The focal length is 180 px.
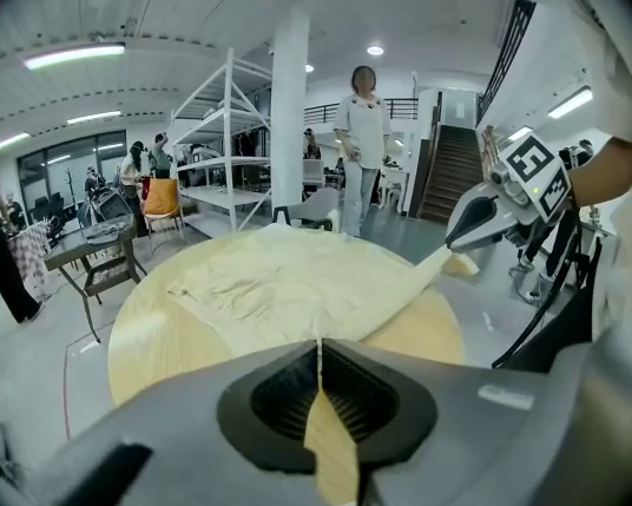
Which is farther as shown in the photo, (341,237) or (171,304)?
(341,237)

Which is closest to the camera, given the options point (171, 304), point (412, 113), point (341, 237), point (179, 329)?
point (179, 329)

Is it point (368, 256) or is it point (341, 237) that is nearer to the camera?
point (368, 256)

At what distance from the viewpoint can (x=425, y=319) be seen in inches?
9.44

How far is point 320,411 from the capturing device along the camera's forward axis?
5.15 inches

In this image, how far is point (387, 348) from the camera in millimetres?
197

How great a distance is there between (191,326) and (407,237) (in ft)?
7.30

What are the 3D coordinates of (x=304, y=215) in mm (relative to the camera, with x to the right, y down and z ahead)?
(-92, -312, 1440)

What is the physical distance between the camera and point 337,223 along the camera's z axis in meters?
1.17

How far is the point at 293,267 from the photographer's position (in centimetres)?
34.4

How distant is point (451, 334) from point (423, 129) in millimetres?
3185

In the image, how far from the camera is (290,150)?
1609mm

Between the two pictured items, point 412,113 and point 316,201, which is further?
point 412,113

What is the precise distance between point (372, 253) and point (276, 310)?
0.27 meters

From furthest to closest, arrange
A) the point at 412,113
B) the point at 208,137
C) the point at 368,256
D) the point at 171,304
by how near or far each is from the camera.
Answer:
the point at 412,113
the point at 208,137
the point at 368,256
the point at 171,304

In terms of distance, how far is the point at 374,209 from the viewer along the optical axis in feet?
10.27

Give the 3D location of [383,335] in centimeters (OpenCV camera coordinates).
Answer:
(9.0, 11.0, 21.6)

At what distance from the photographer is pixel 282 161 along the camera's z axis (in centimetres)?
160.6

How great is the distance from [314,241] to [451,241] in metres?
0.31

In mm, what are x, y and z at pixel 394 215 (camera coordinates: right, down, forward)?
(1340, -647, 2862)

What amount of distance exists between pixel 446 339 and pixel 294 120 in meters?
1.97

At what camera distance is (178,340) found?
6.99 inches

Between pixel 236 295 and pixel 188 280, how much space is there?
0.361ft
